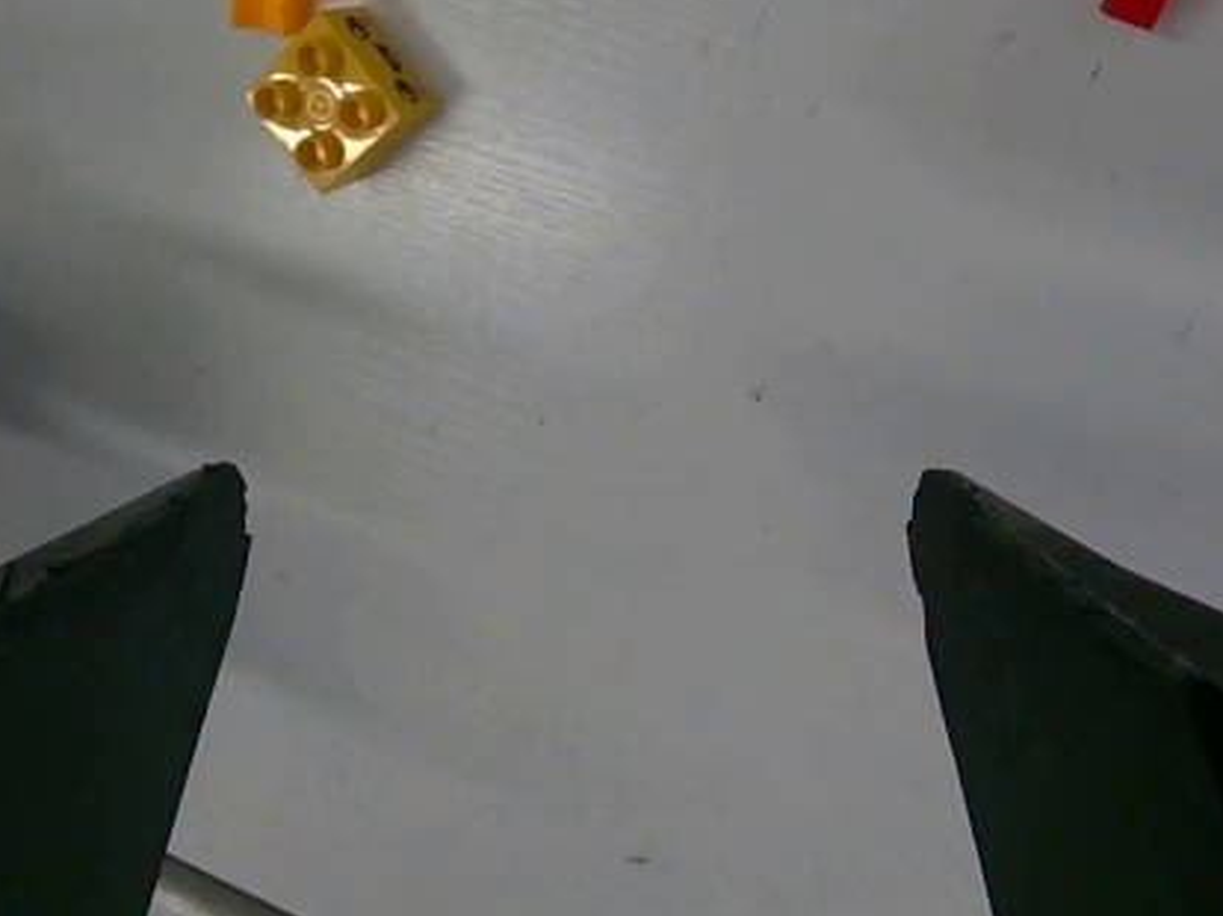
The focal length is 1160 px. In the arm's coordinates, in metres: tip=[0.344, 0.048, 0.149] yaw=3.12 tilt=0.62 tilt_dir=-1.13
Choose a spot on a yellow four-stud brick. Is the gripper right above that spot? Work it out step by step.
Yellow four-stud brick: at (332, 98)
Where the gripper would land: (775, 248)
Offset right in the picture ~ -0.103 m
Offset up in the picture ~ 0.033 m
Picture right, in the arm's axes = (cos(yaw), sin(yaw)) = (cos(3.12), sin(3.12)) = (-1.000, 0.022)
Picture up, in the arm's axes = (-sin(yaw), cos(yaw)) = (-0.022, -1.000)
Move = offset right * picture right + offset up * picture up = -0.103 * (-1.000, 0.022) + 0.033 * (-0.022, -1.000) = (0.102, -0.035) m
Target = tip + move = (0.344, 0.048) + (0.102, -0.035) = (0.446, 0.013) m
Length of the move = sqrt(0.102**2 + (-0.035)**2) = 0.108 m
Lined up (within 0.02 m)? 0.108 >= 0.02, so no
